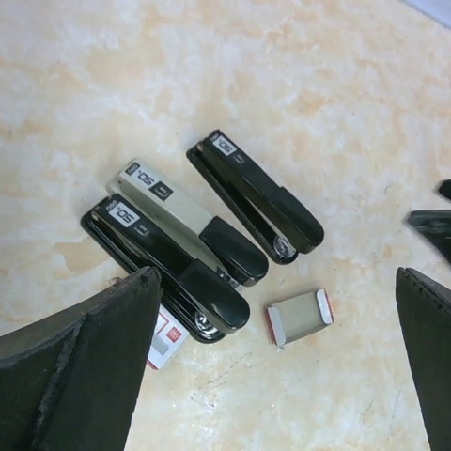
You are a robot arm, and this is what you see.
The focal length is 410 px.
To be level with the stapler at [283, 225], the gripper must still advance 0.16 metres.
